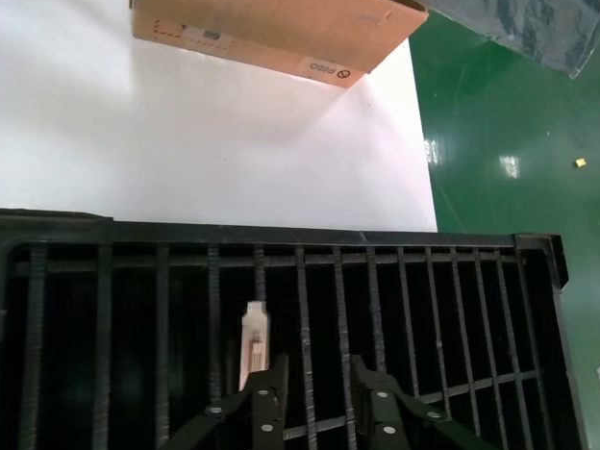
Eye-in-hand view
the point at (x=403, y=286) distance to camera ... 378 millimeters
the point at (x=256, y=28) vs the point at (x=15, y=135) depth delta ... 68 millimeters
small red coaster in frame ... No
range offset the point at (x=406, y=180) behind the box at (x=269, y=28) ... 155 millimeters
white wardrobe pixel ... Not in this picture
